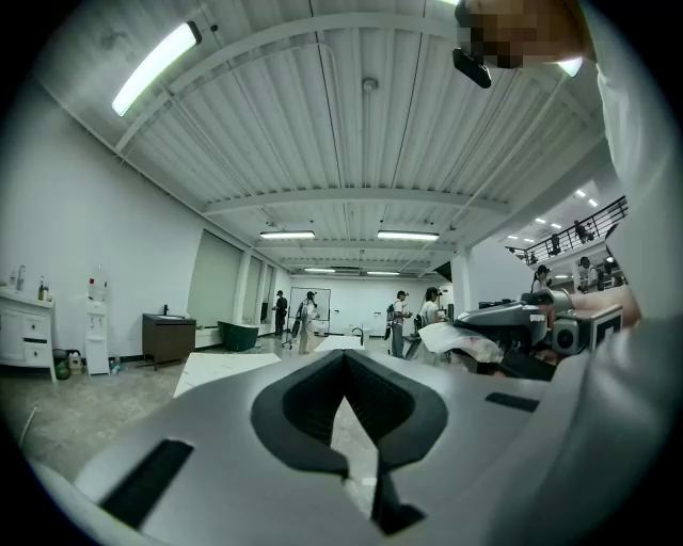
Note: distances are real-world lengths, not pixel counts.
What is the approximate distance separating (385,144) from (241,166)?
1.965 metres

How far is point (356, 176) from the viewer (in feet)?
6.805

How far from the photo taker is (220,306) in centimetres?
362.1

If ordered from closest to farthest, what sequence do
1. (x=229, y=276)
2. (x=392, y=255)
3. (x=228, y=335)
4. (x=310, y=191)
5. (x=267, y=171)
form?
(x=267, y=171)
(x=310, y=191)
(x=228, y=335)
(x=229, y=276)
(x=392, y=255)

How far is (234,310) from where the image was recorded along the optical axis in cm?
411.4

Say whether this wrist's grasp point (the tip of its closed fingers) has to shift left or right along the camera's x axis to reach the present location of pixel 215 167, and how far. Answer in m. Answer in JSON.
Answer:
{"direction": "left", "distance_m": 1.889}

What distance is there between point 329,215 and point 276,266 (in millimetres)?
3329

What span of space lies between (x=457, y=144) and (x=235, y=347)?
17.826ft

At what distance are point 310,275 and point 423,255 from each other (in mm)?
3859

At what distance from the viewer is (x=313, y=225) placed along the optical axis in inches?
140.80

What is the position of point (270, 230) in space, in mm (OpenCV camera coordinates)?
(-1809, -1070, 3853)

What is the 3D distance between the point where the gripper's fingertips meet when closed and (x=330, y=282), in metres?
5.475

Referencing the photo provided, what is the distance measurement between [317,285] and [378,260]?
89.44 inches

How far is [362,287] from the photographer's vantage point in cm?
543.2

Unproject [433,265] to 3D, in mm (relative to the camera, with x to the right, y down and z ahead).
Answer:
(3098, -259, 4980)

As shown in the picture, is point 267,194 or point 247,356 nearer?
point 247,356

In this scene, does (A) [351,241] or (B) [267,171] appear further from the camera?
(A) [351,241]

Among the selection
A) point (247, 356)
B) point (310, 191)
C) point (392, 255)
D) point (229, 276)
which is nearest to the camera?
point (247, 356)

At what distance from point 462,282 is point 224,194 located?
18.853 feet

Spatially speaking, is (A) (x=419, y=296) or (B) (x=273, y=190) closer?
(B) (x=273, y=190)

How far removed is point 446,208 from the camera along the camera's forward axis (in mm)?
2531

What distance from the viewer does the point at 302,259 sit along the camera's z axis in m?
5.436

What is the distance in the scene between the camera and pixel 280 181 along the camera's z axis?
2.214m

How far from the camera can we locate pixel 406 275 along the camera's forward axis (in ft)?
17.726

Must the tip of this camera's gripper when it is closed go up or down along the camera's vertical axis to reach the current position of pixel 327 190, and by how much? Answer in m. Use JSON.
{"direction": "up", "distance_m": 1.333}

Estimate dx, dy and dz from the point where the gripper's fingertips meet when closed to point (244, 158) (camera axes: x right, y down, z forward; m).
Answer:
(-1.306, -1.597, 1.599)

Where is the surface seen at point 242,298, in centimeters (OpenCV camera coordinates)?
(-294.2, 76.0, 434.8)
